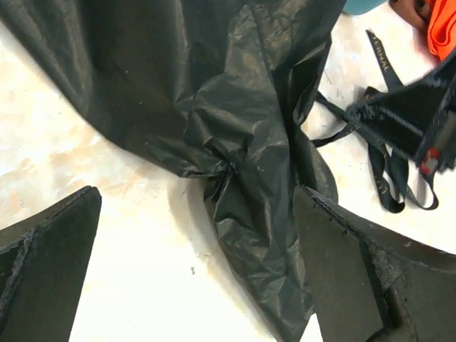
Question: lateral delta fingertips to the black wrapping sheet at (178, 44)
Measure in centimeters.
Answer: That's 1.1 centimeters to the left.

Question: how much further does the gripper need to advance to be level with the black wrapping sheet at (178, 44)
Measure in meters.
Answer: 0.106 meters or so.

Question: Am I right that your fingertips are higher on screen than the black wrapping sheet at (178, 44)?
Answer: No.

